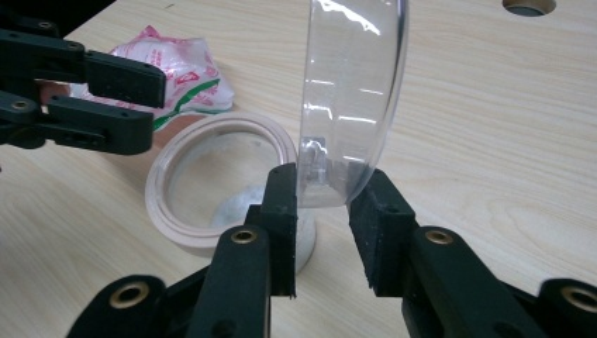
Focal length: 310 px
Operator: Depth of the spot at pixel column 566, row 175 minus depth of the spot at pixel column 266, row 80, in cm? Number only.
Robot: -10.4
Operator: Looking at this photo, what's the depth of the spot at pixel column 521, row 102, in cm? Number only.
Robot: 26.1
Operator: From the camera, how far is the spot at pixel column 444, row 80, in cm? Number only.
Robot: 28.7
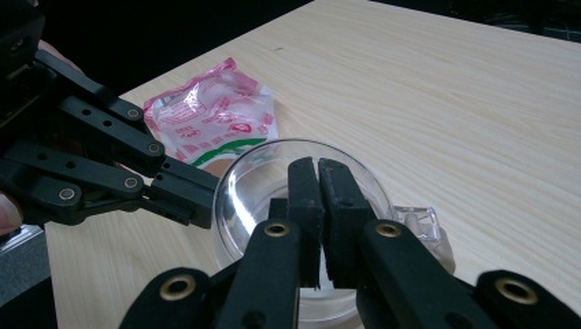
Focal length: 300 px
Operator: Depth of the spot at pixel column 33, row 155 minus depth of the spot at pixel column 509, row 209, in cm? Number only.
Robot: -10.9
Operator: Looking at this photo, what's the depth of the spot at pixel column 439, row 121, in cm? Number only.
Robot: 30.9
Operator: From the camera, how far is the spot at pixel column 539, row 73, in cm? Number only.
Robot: 33.2
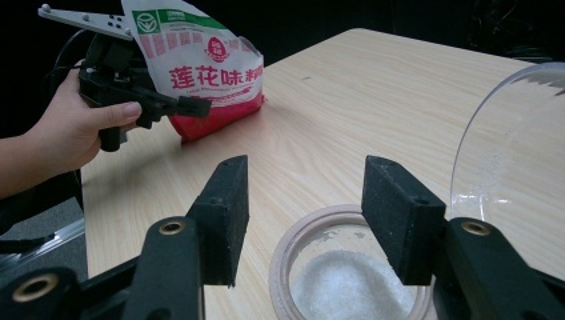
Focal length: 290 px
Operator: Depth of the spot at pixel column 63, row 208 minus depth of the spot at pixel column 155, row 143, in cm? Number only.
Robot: 93.5
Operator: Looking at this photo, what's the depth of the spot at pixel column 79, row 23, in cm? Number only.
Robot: 25.7
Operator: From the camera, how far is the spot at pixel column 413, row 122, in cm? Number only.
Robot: 35.5
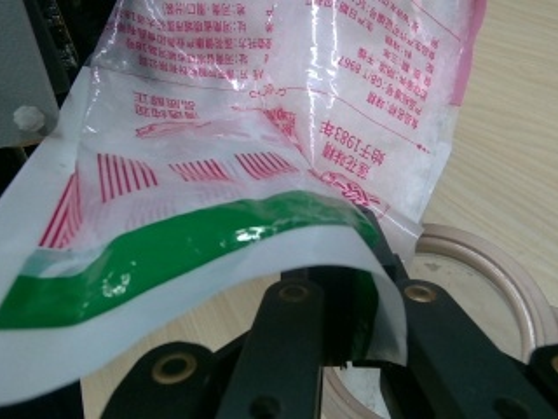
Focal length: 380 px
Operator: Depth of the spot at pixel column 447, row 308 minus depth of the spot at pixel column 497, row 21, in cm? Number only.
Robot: -31.1
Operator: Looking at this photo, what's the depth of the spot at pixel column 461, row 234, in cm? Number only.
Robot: 13.2
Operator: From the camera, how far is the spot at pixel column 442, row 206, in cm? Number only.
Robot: 25.3
